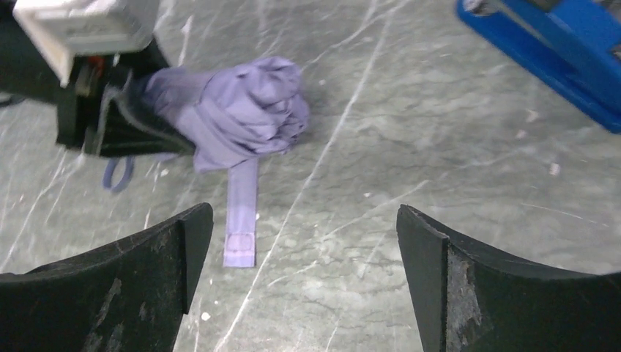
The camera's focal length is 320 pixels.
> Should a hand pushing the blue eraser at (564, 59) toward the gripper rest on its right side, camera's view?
yes
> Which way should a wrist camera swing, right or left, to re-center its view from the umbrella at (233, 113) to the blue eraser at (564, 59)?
right
